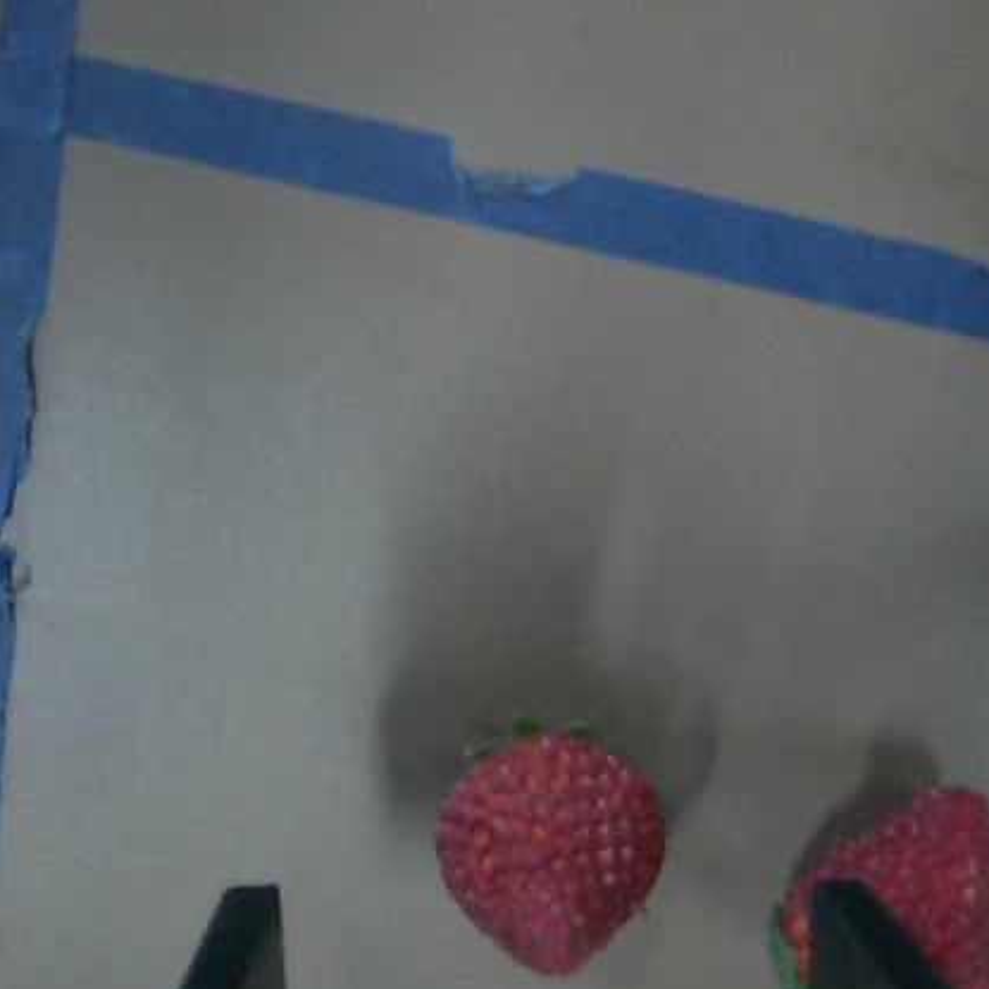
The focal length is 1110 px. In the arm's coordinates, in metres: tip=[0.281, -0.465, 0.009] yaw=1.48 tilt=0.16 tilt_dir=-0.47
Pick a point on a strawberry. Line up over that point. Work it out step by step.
Strawberry: pixel (554, 835)
Spot straight below the gripper: (542, 878)
Gap right in the picture ~ 0.001 m
Gap up in the picture ~ 0.023 m
Picture right, in the arm's axes = (cos(yaw), sin(yaw)) = (cos(1.48), sin(1.48)) = (0.091, 0.996)
Picture up, in the arm's axes = (-sin(yaw), cos(yaw)) = (-0.996, 0.091)
Move = gap right * picture right + gap up * picture up = 0.001 * (0.091, 0.996) + 0.023 * (-0.996, 0.091) = (-0.023, 0.003) m
Goal = tip + move = (0.281, -0.465) + (-0.023, 0.003) = (0.258, -0.462) m
Length of the move = sqrt((-0.023)**2 + 0.003**2) = 0.023 m
Already lined up (within 0.02 m)? 0.023 >= 0.02, so no
